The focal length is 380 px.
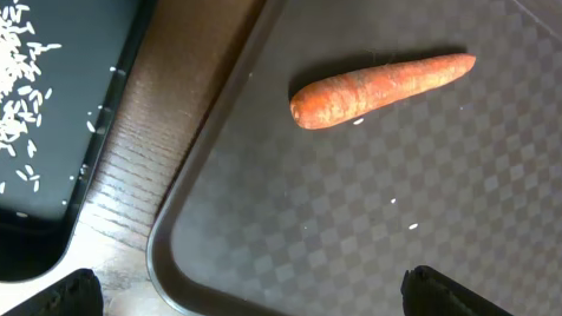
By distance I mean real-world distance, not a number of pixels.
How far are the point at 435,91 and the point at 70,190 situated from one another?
0.799ft

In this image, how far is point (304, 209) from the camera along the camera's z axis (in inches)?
10.26

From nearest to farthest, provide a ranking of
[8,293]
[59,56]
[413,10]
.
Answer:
[59,56]
[8,293]
[413,10]

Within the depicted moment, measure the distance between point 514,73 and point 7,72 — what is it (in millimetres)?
329

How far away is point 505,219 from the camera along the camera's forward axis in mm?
320

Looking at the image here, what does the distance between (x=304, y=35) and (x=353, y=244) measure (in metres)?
0.148

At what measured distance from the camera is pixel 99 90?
0.670 ft

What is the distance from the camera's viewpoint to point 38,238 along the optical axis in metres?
0.207

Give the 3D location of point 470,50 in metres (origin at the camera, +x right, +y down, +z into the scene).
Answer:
(0.131, -0.075, 0.275)

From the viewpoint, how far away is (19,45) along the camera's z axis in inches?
7.38

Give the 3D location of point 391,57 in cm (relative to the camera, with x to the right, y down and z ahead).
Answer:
(7.2, -6.6, 25.6)

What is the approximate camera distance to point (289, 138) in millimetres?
246

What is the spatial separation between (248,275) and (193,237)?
0.156 feet

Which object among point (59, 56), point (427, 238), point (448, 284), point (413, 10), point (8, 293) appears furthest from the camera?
point (427, 238)

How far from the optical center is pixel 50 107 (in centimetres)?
19.8

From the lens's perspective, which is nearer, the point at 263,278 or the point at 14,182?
the point at 14,182

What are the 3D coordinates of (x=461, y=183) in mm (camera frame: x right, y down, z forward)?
(134, 19, 297)

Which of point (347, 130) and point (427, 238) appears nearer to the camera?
point (347, 130)

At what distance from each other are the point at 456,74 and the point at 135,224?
8.85 inches

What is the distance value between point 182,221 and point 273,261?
6.9 cm

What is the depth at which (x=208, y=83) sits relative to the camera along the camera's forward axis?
0.740 ft

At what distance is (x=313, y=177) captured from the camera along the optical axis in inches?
10.14

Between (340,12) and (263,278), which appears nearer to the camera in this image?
(340,12)
